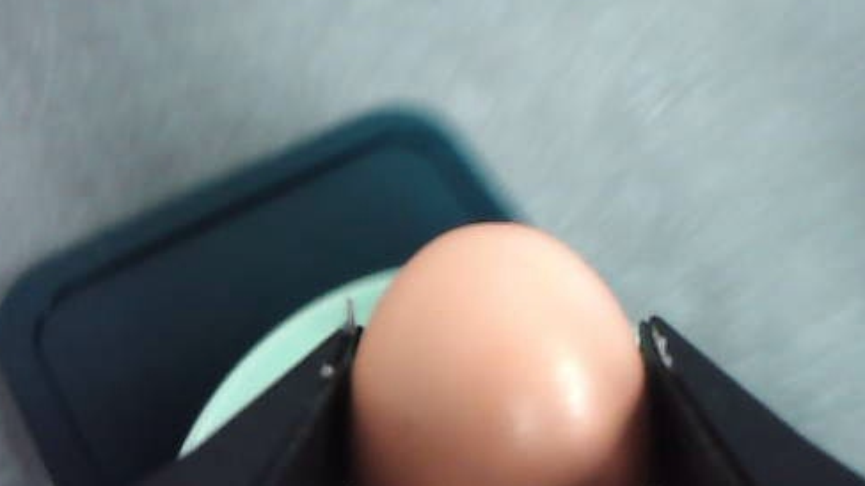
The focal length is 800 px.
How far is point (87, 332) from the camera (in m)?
0.248
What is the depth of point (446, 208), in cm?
29.5
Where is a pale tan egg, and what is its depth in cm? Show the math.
Position in the image: (503, 447)
Edges: (352, 401), (643, 401)
Apparent size = 643 - 352 = 291 px
Physical size: about 3.8 cm
Depth = focal length * physical size / apparent size = 800 * 3.8 / 291 = 10.4 cm
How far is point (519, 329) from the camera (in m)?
0.103
